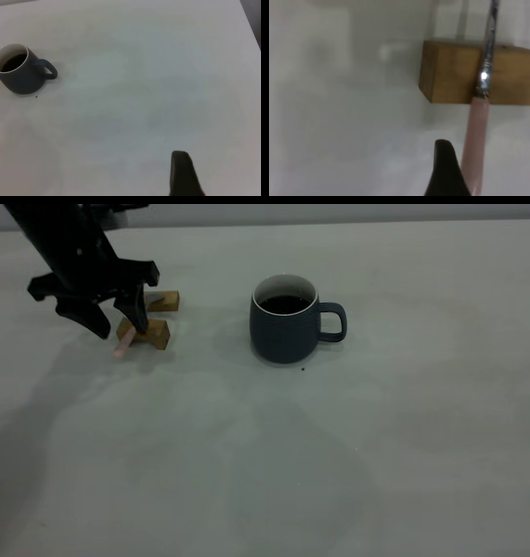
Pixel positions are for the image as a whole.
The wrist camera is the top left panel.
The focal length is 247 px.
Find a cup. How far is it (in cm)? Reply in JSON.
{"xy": [20, 79], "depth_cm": 51.8}
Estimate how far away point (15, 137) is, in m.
0.521
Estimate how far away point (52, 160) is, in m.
0.490
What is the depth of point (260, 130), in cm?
48.5
